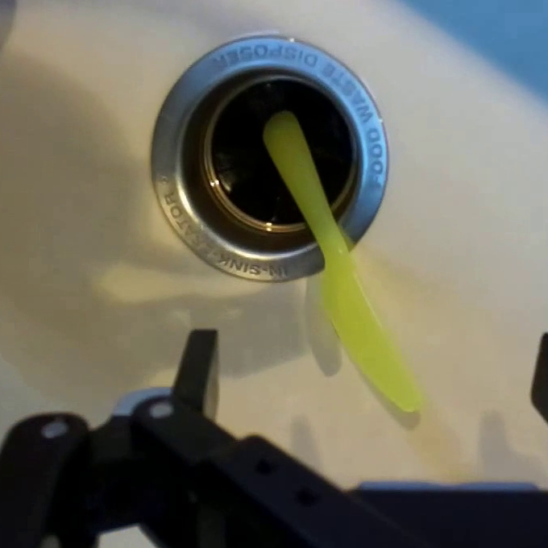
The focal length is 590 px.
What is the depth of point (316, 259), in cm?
29.4
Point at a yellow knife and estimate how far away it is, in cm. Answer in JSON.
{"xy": [360, 322], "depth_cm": 27.1}
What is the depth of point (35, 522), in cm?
8.5
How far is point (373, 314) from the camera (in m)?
0.270
